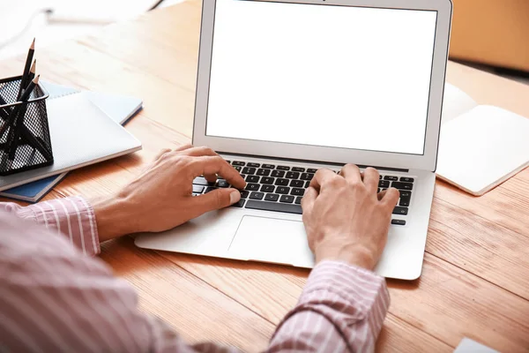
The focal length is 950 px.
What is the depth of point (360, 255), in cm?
109.9
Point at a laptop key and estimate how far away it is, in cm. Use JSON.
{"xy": [274, 206], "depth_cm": 123.1}
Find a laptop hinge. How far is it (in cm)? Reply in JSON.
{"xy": [312, 161], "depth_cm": 131.2}
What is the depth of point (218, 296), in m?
1.116
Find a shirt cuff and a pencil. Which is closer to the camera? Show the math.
Shirt cuff: at (349, 290), depth ~ 104.5 cm
Pencil: at (19, 117), depth ~ 126.4 cm
Comparison: 104.5 < 126.4
Closer to the camera: shirt cuff
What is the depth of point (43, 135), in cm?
130.6
